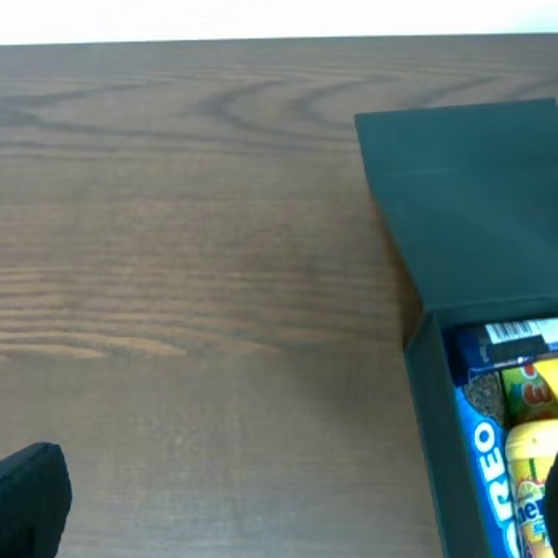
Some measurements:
- For someone behind the camera facing the same way, is the container at pixel <427, 402> on their right-hand side?
= yes
- To centre the container at pixel <427, 402> in the shot, which way should the camera pan, left or right?
= right
